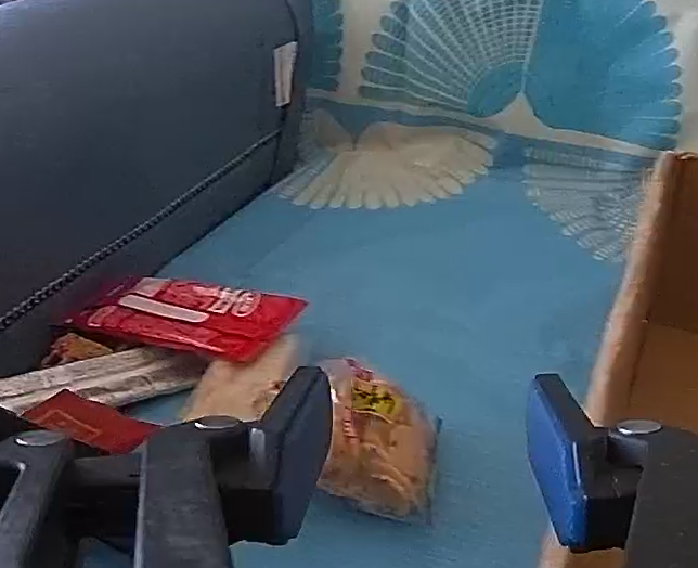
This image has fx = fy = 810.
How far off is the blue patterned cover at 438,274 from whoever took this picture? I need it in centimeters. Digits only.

52.6

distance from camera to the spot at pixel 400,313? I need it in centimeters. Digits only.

48.7

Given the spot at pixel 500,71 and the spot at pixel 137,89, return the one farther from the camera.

spot at pixel 500,71

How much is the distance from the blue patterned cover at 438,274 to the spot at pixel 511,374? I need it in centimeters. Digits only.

11.0

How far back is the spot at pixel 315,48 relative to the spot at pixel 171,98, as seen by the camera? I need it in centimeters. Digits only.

16.6

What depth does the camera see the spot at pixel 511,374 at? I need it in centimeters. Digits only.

43.6

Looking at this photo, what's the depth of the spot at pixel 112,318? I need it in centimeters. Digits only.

44.2

